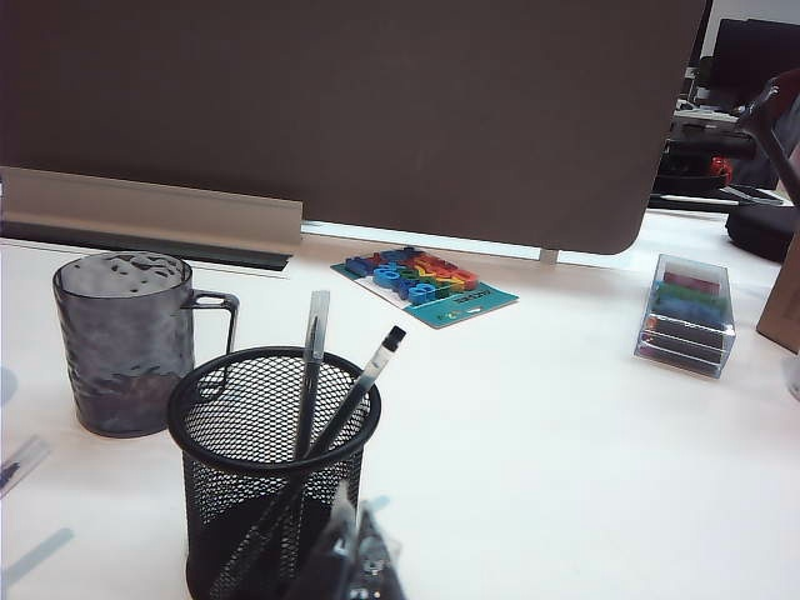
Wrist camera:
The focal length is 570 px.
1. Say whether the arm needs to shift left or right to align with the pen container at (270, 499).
Left.
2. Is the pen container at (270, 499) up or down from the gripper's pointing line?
Down.
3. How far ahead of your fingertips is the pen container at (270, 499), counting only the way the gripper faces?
8.7 centimetres.
